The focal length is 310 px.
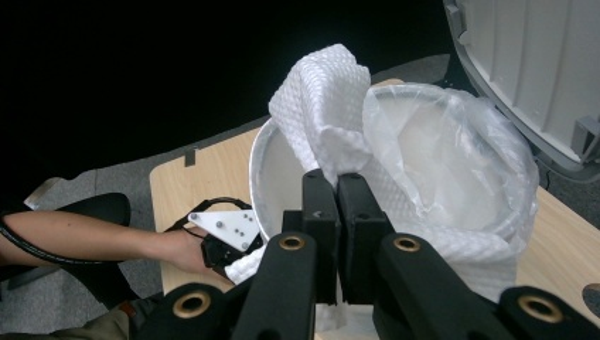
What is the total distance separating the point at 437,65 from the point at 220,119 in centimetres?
125.7

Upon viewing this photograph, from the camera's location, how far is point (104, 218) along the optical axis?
504 millimetres

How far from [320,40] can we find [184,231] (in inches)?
43.90

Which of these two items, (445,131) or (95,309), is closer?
(445,131)

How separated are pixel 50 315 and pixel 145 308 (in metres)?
0.945

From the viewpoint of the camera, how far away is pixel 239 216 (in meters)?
0.347

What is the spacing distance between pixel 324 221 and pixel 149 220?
1.480 metres

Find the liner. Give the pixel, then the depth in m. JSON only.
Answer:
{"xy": [453, 163], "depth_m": 0.281}

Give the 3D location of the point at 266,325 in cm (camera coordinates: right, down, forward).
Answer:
(-0.5, 2.4, 4.8)

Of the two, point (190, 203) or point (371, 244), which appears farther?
point (190, 203)

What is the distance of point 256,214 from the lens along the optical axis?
227mm

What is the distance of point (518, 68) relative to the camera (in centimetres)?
21.0

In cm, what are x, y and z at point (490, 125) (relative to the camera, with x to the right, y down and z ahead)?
(14.8, -3.4, 23.7)

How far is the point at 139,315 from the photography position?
524 millimetres

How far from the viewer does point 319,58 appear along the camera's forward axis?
0.480 ft

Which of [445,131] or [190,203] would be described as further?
[190,203]

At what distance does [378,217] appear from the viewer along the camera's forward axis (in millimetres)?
76

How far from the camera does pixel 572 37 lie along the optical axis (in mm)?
159
